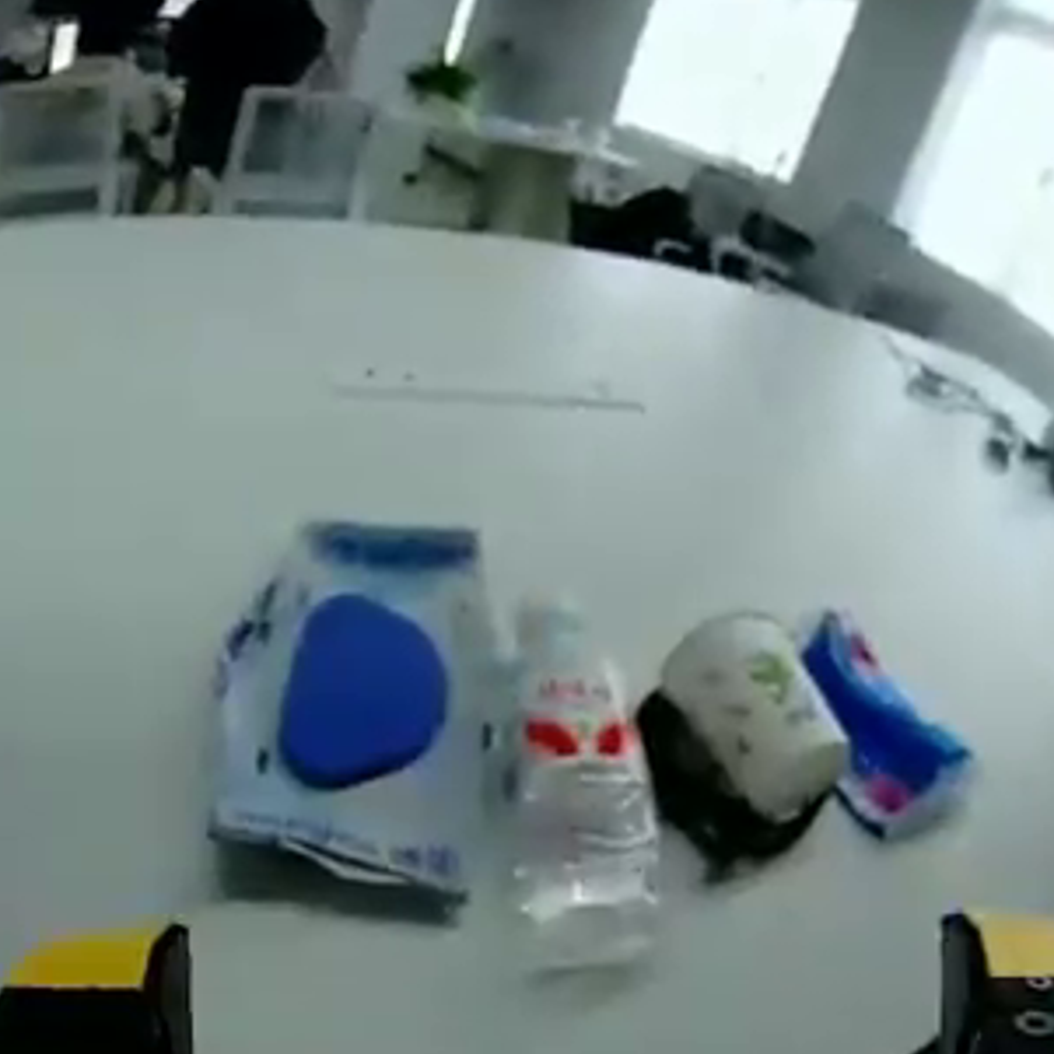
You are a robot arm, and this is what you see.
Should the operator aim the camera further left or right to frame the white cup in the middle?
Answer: right
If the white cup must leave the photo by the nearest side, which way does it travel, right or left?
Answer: right
